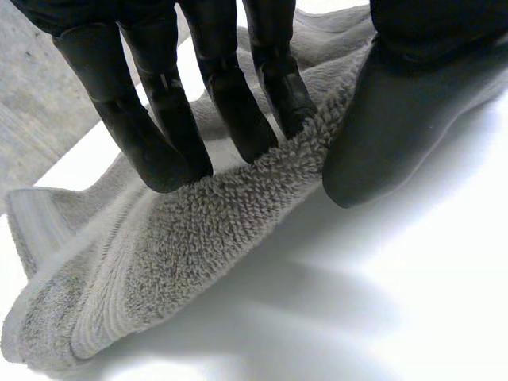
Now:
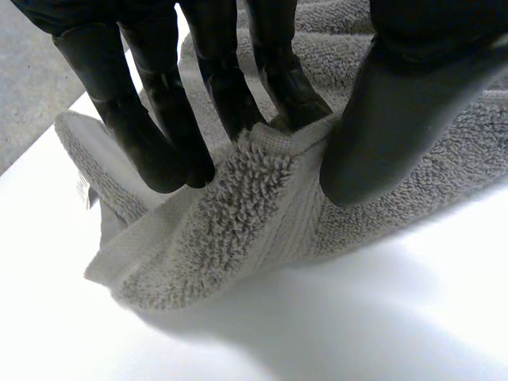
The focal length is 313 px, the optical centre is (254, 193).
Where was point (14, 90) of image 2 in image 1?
out of view
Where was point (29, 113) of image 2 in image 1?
out of view
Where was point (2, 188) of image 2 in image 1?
out of view
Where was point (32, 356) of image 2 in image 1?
out of view
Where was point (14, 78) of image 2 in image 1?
out of view
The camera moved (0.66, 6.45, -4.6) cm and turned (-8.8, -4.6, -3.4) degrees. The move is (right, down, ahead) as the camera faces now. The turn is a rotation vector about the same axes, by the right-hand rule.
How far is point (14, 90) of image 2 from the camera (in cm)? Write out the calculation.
Match in image 1: out of view, so can't triangulate
Depth by eye: about 53.3 cm
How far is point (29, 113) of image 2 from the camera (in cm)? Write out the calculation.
Match in image 1: out of view, so can't triangulate
Depth by eye: about 55.6 cm
